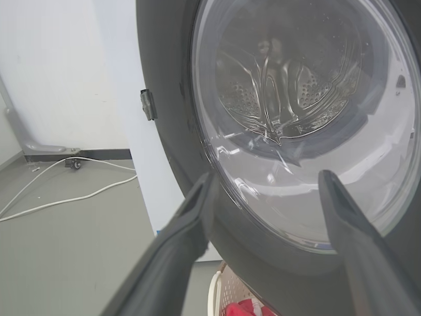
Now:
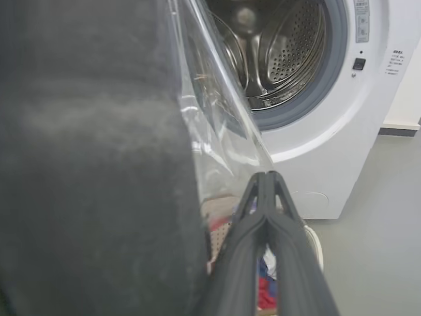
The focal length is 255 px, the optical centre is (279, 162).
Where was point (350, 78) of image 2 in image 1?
[395, 97]
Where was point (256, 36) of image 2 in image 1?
[284, 66]
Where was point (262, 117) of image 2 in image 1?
[304, 145]
